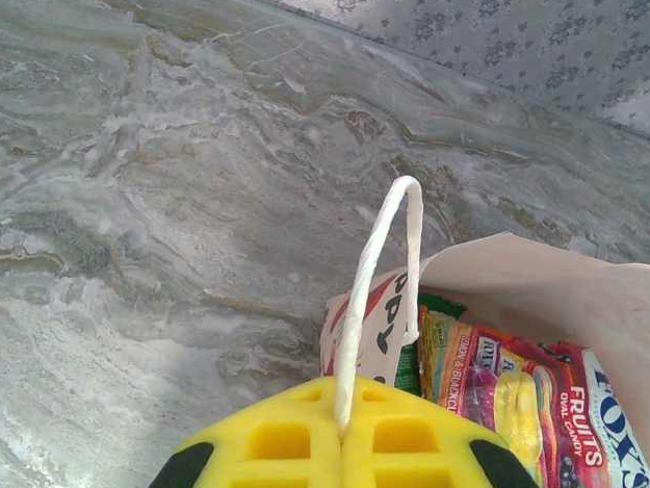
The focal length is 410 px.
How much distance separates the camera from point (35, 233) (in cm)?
34.6

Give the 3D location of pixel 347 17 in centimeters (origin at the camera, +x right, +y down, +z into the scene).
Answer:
(3.1, -30.6, 54.7)

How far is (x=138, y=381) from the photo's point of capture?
33.3 centimetres

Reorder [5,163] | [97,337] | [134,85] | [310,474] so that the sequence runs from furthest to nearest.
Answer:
1. [134,85]
2. [5,163]
3. [97,337]
4. [310,474]

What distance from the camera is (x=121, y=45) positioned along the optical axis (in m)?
0.43

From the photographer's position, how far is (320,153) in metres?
0.47

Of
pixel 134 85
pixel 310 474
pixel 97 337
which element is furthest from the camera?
pixel 134 85

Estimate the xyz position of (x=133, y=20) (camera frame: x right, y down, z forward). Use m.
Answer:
(-0.209, -0.245, 0.446)

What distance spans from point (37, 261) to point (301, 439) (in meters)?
0.36

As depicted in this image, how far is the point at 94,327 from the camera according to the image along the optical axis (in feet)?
1.10

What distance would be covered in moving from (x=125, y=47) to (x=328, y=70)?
230mm

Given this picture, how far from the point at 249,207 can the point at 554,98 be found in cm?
54.7

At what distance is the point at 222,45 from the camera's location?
47.3 centimetres

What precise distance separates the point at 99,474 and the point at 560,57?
730 millimetres

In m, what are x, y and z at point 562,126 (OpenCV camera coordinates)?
(0.372, -0.184, 0.627)

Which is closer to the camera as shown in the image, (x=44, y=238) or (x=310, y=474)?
(x=310, y=474)

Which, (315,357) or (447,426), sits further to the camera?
(315,357)

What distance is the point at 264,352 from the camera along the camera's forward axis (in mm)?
373

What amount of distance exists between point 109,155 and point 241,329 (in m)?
0.21

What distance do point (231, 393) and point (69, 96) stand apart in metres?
0.32

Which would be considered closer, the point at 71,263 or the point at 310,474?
the point at 310,474

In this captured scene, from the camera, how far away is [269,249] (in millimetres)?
407

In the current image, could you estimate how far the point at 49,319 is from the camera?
12.92 inches
